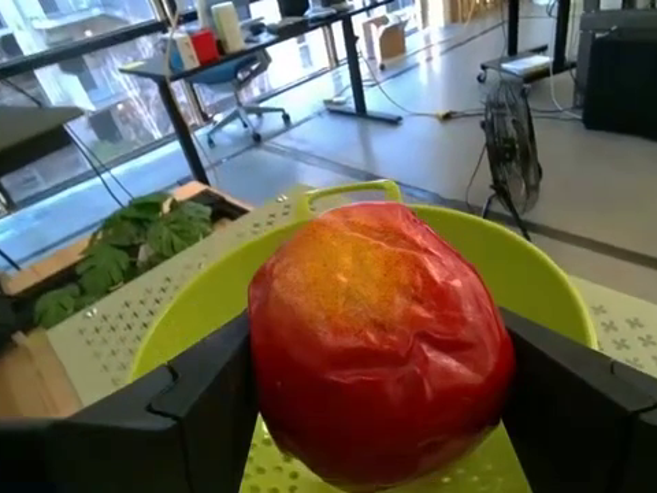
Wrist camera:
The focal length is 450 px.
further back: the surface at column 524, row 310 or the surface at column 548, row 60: surface at column 548, row 60
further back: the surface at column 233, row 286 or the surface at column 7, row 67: surface at column 7, row 67
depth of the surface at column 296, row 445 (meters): 0.08
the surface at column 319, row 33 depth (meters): 3.90
